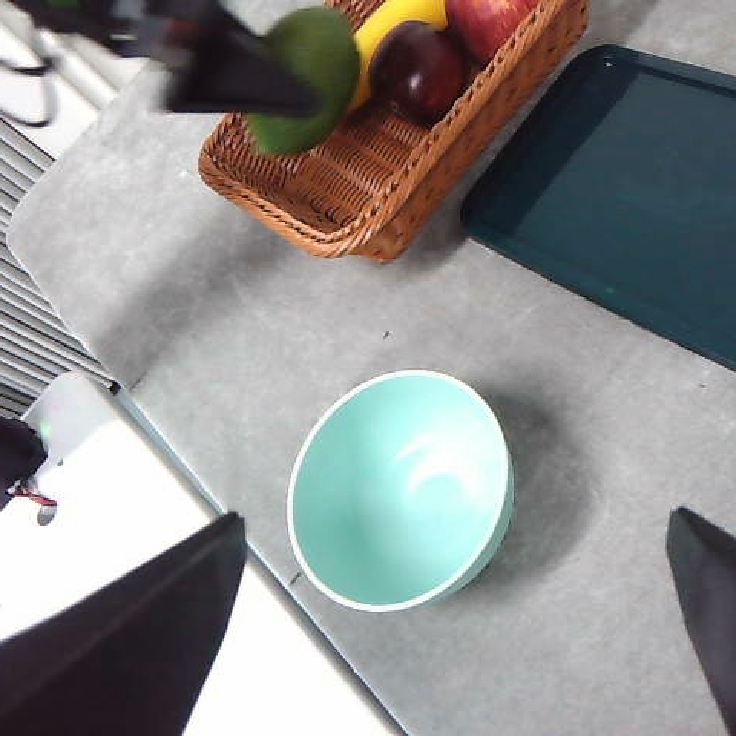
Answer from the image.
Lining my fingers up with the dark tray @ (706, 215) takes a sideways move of 14 cm to the right.
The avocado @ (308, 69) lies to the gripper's left.
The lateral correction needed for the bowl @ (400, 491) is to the left.
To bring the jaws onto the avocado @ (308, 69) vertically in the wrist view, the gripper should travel 9 cm up.
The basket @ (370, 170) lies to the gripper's left.
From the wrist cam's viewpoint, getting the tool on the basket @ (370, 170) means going up.
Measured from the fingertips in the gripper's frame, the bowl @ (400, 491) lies 3 cm to the left, 14 cm down and 24 cm forward.
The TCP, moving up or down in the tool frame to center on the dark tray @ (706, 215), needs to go 1 cm up.
